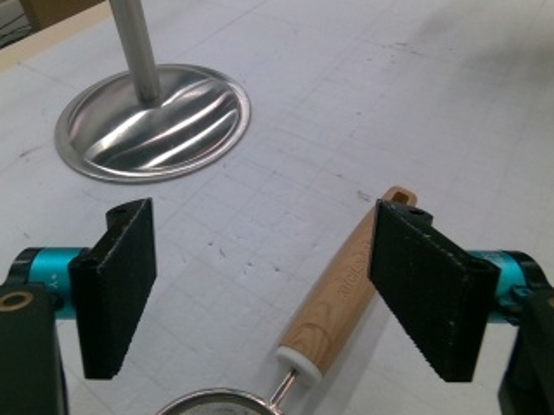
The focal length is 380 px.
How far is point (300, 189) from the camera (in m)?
0.232
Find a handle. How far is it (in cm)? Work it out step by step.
Location: (328, 315)
Edges: (317, 280), (362, 309)
Apparent span = √((362 - 317)² + (309 - 280)²) = 54 px
Actual span ≈ 2.3 cm
Distance from the camera = focal length × actual span / apparent span = 380 × 2.3 / 54 = 16.2 cm
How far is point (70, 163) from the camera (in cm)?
25.4
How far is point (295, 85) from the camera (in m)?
0.309
